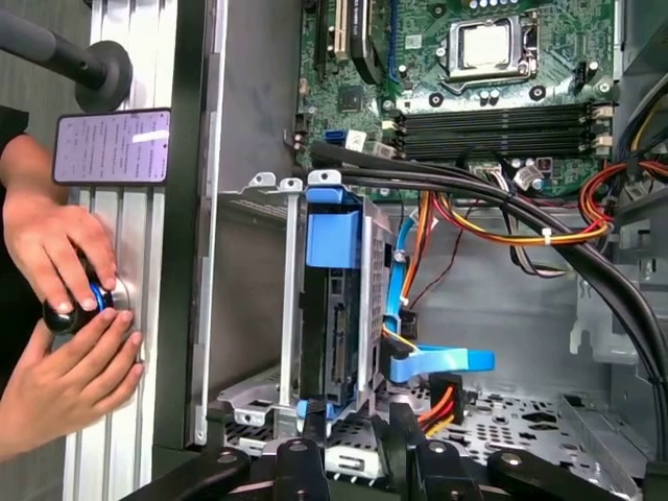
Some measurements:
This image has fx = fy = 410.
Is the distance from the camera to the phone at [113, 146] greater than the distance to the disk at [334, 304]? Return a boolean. true
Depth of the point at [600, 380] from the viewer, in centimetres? 30.2 centimetres
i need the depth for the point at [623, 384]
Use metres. 0.268 metres
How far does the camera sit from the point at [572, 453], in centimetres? 21.4 centimetres
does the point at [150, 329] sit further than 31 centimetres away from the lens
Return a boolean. true
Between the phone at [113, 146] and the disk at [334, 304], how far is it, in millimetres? 359 millimetres
